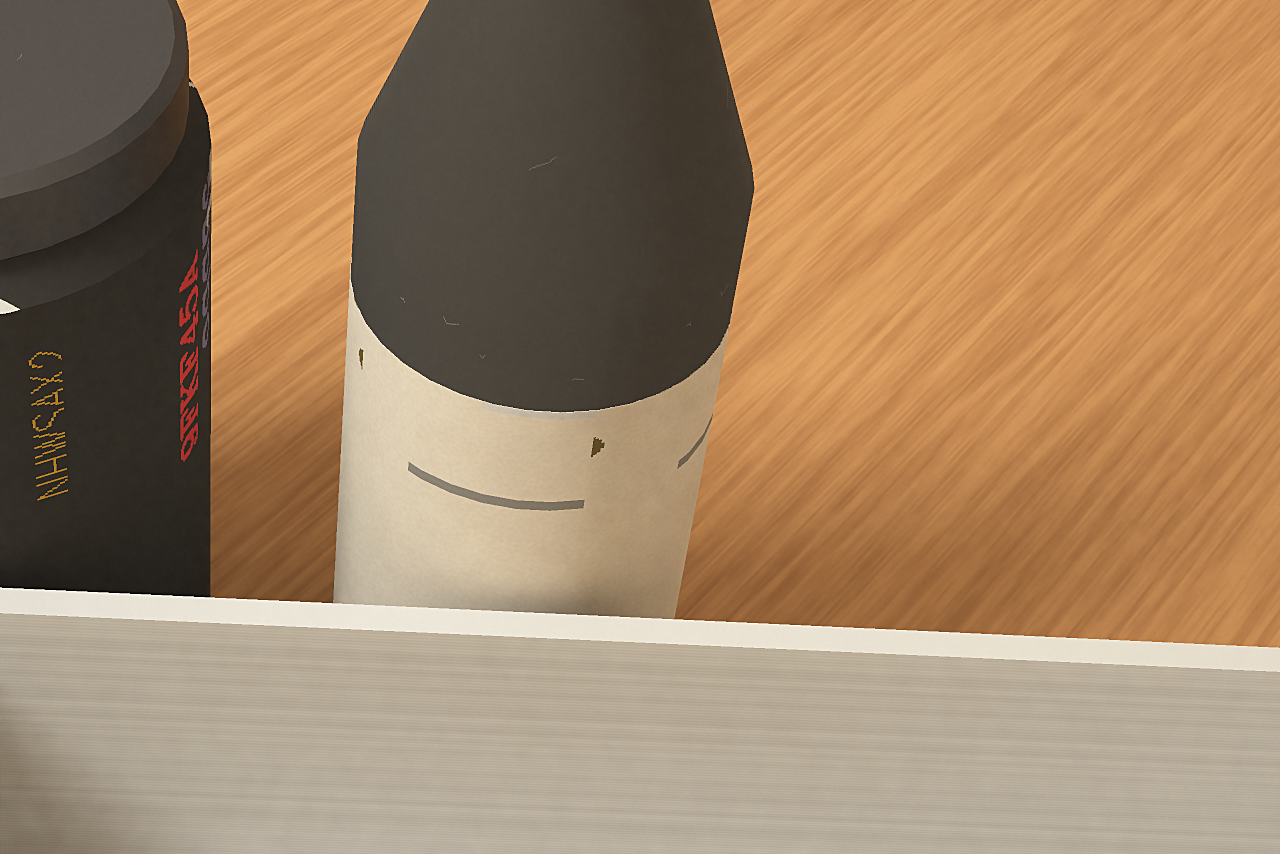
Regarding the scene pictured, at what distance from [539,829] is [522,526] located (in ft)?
0.215

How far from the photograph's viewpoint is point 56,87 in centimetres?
37.2

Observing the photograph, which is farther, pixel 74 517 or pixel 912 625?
pixel 912 625

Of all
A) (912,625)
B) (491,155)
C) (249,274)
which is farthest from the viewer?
(249,274)

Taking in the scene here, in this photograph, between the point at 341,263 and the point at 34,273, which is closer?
the point at 34,273

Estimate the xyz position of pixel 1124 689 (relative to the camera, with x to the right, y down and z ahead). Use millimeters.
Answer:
(79, 43, 417)

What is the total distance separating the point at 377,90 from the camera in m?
0.622

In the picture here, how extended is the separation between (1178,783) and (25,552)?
194 millimetres

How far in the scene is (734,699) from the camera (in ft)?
1.360

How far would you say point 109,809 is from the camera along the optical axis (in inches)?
16.83

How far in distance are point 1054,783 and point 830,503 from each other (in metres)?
0.118

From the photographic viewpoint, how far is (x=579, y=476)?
39.2cm

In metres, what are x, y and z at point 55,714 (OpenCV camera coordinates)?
(-0.093, 0.046, 0.410)

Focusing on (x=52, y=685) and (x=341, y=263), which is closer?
(x=52, y=685)

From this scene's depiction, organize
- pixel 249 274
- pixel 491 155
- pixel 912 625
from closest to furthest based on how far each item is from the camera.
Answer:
pixel 491 155 < pixel 912 625 < pixel 249 274

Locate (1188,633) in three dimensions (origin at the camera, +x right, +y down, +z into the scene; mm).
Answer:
(112, 42, 523)

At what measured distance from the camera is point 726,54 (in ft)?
2.133

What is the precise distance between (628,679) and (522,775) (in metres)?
0.029

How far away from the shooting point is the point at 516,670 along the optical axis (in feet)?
1.336

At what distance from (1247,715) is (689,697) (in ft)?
0.303

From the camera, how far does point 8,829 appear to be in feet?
1.411

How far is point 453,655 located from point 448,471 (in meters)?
0.031

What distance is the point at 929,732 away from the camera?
0.423 meters
